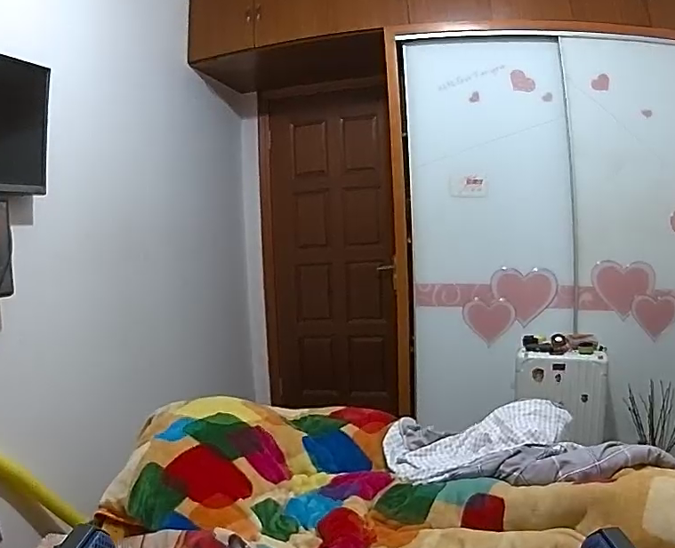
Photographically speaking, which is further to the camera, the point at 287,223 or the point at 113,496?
the point at 287,223

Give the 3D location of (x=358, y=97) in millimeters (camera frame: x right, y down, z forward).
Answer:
(119, -1025, 3059)

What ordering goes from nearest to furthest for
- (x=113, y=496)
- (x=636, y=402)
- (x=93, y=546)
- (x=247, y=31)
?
(x=93, y=546) < (x=113, y=496) < (x=636, y=402) < (x=247, y=31)

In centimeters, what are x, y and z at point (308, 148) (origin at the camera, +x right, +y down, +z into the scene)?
(-16.9, -73.6, 316.0)

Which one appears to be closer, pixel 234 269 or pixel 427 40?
pixel 427 40

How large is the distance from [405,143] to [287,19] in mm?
864

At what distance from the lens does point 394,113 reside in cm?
235.7

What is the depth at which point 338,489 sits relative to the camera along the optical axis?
1.064 m

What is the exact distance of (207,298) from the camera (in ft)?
9.117

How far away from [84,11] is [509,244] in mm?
1991

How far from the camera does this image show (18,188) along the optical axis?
58.04 inches

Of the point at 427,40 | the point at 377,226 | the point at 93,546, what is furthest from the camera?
the point at 377,226

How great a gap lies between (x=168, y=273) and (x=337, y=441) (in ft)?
4.805

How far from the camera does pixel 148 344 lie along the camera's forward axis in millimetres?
2236

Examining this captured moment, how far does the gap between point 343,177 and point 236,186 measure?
24.43 inches

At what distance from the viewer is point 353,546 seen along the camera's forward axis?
81.5cm

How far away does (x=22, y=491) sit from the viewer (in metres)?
1.398

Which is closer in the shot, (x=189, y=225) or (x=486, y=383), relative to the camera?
(x=486, y=383)

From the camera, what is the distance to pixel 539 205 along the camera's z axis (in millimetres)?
2227

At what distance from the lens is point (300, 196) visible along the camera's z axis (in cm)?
317.6

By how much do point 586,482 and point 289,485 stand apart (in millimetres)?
611

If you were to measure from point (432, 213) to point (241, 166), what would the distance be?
53.42 inches

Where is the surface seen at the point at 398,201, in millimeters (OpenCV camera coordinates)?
(263, -320, 2372)
